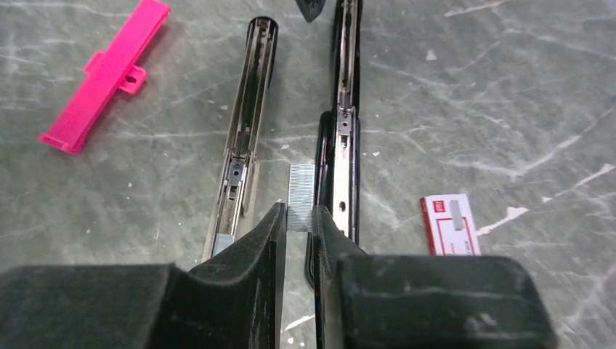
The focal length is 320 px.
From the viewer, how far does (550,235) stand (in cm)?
28.0

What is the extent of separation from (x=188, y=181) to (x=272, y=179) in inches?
2.71

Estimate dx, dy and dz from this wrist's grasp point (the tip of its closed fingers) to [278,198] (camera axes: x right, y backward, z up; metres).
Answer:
(-0.024, -0.115, -0.003)

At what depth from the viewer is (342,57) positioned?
0.291 m

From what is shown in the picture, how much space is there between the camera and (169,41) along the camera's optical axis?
1.002 ft

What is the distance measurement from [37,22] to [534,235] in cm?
50.1

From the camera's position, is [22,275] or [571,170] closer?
[22,275]

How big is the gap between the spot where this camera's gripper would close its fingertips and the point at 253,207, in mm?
113

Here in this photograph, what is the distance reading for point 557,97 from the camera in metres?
0.336

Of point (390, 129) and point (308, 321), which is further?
point (390, 129)

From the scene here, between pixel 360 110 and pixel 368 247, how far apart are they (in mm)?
128

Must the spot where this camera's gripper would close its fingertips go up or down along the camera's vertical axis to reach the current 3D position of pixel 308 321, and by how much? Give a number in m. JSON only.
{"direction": "down", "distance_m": 0.091}

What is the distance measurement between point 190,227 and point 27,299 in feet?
0.751

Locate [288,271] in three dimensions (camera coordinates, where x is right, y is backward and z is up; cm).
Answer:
(-2.0, -24.5, -7.6)

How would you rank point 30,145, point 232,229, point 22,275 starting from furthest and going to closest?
point 30,145
point 232,229
point 22,275

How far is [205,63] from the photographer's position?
302 millimetres

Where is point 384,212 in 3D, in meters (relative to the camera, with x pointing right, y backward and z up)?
(0.061, -0.270, -0.034)

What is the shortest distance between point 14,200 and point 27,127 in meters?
0.063

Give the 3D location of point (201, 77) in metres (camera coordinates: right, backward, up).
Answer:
(-0.106, -0.296, 0.090)

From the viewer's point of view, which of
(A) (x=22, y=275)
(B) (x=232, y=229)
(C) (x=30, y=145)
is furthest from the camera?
(C) (x=30, y=145)

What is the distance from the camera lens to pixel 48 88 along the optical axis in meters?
0.275

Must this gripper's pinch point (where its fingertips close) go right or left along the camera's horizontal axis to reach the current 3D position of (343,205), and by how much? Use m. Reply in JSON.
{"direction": "right", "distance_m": 0.029}

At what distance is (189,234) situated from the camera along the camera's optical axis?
0.807 ft

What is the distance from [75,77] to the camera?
0.924 ft

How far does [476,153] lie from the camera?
300 millimetres

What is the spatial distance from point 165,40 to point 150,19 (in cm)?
2.4

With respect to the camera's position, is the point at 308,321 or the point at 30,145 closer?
the point at 308,321
